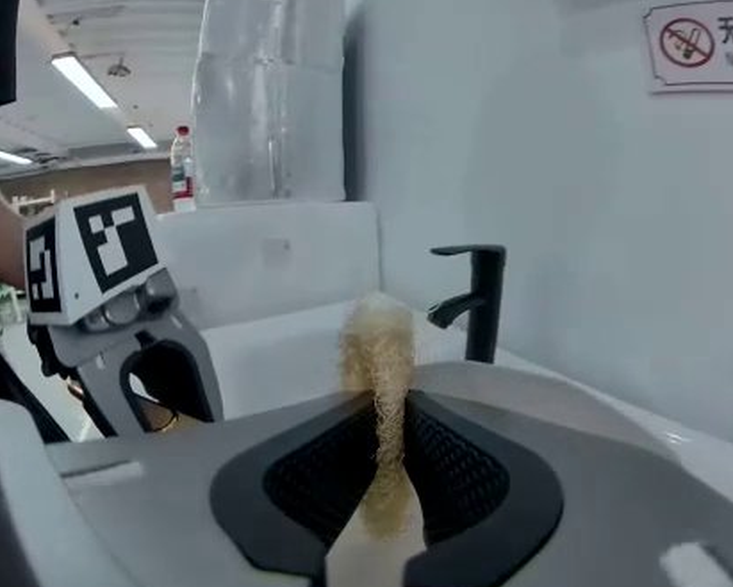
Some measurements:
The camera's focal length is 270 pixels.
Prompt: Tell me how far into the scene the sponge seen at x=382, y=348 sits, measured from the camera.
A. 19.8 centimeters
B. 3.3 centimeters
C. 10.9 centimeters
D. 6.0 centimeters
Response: C

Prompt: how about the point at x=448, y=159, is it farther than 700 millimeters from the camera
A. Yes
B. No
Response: B

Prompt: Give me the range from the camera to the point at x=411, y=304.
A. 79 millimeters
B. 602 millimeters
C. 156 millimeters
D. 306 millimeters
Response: B

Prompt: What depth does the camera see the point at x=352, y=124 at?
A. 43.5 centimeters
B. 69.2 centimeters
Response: B

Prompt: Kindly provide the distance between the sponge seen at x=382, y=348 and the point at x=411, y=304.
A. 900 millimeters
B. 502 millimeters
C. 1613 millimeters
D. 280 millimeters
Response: B

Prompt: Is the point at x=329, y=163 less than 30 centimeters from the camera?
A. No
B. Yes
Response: A

